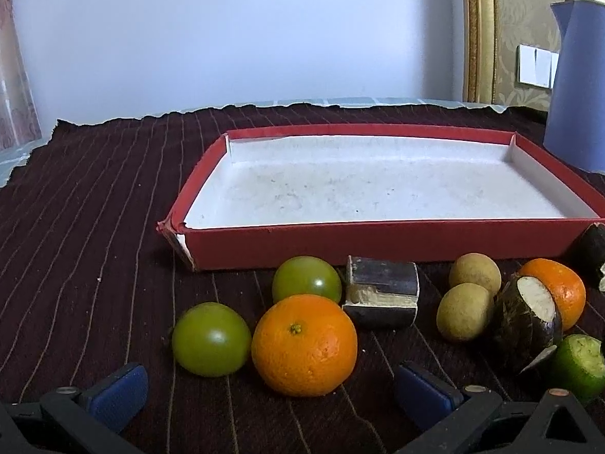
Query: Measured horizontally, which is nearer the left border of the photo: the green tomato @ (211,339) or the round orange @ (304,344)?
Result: the green tomato
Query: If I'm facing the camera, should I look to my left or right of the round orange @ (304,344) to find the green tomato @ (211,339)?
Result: right
